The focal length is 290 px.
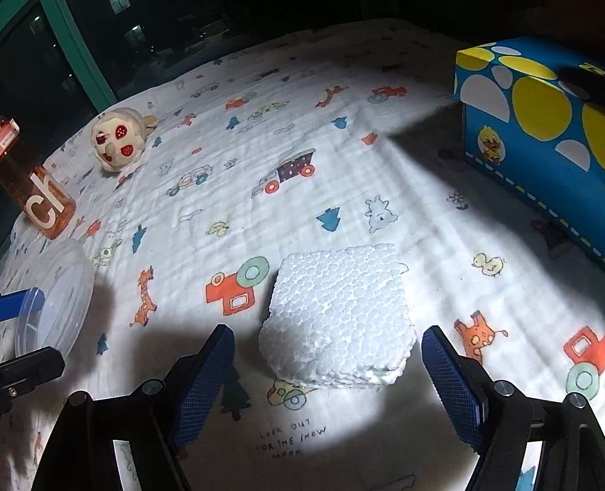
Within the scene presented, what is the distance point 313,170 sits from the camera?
21.1cm

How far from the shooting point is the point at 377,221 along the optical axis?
0.548ft

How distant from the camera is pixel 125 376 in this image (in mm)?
153

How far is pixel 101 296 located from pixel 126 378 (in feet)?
0.30

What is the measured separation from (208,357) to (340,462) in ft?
0.24

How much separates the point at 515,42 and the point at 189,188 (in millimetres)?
294

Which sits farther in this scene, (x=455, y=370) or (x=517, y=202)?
(x=517, y=202)

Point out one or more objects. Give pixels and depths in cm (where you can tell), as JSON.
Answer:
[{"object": "dish", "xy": [65, 297]}, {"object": "plush toy", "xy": [116, 138], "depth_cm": 29.9}, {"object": "white foam block", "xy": [344, 297], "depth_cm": 11.8}, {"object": "blue tissue box", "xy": [572, 175]}, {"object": "orange water bottle", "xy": [28, 180]}]

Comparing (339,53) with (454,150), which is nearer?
(454,150)

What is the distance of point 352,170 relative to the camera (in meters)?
0.20

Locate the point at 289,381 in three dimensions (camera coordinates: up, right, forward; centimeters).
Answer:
(-5.9, -0.6, 11.5)

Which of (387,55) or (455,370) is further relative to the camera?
(387,55)

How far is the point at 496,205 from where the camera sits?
14.6cm

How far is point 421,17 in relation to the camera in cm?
42.0

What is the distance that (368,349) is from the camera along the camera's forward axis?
0.329ft

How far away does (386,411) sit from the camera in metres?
0.10

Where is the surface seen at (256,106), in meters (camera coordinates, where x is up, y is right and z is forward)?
(0.171, -0.059, 0.320)

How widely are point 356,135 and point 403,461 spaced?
8.90 inches
